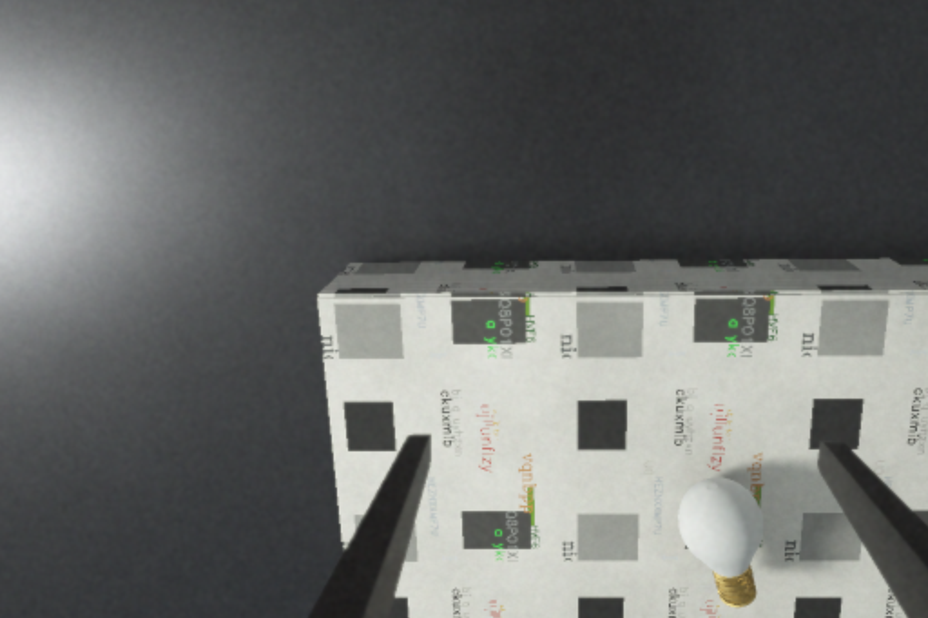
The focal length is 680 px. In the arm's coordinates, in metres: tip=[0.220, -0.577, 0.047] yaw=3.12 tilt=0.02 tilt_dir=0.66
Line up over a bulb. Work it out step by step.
Bulb: at (724, 535)
Where the gripper would land: (604, 319)
Error right in the image ≈ 0.035 m
Error up in the image ≈ -0.055 m
Image right, in the arm's axes = (cos(yaw), sin(yaw)) = (cos(3.12), sin(3.12)) = (-1.000, 0.022)
Image up, in the arm's axes = (-sin(yaw), cos(yaw)) = (-0.022, -1.000)
Move = error right × image right + error up × image up = 0.035 × (-1.000, 0.022) + (-0.055) × (-0.022, -1.000) = (-0.034, 0.056) m
Goal = tip + move = (0.220, -0.577) + (-0.034, 0.056) = (0.186, -0.521) m
Length of the move = √((-0.034)² + 0.056²) = 0.066 m
Already lined up (within 0.02 m)? 0.066 ≥ 0.02, so no
